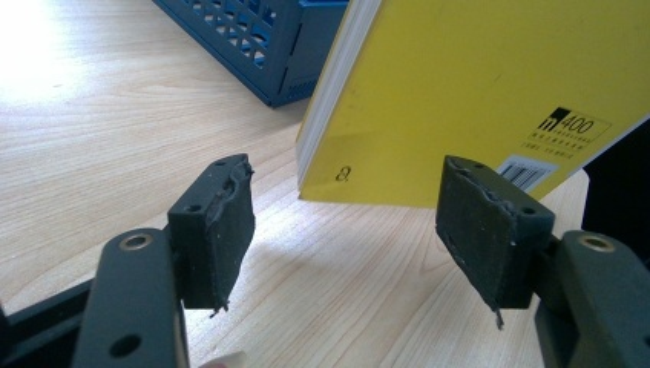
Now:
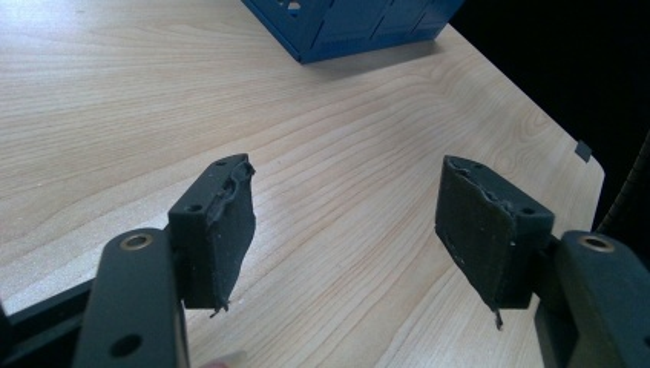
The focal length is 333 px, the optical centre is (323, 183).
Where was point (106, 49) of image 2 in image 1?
[81, 118]
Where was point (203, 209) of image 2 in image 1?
on the gripper
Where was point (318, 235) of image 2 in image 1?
[293, 275]
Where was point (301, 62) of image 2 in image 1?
[271, 106]
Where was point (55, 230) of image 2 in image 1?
[28, 300]
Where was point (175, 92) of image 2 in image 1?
[148, 151]
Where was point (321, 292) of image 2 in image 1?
[298, 333]
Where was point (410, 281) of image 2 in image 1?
[390, 311]
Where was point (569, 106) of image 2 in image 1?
hidden
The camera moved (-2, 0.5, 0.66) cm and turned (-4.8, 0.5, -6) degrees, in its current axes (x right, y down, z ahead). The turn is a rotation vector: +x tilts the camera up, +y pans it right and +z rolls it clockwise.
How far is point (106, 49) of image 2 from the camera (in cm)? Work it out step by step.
In image 1: (81, 118)
Lens distortion: small
Corrected for the turn = (81, 118) rotated by (4.8, -0.5, 6) degrees = (81, 62)
Shift in x = 81 - 106 = -25 px
Pixels from centre = 81 - 323 = -242 px
Depth = (focal length · move right - pixels from centre · move ahead) / shift = (333 · (-2) - (-242) · 0.66) / (-25) = (-666 - (-159.72)) / (-25) = -506.28 / (-25) = 20.3 cm
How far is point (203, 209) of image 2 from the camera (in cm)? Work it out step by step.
In image 1: it moves with the camera, so can't triangulate
Estimated depth ≈ 7.4 cm
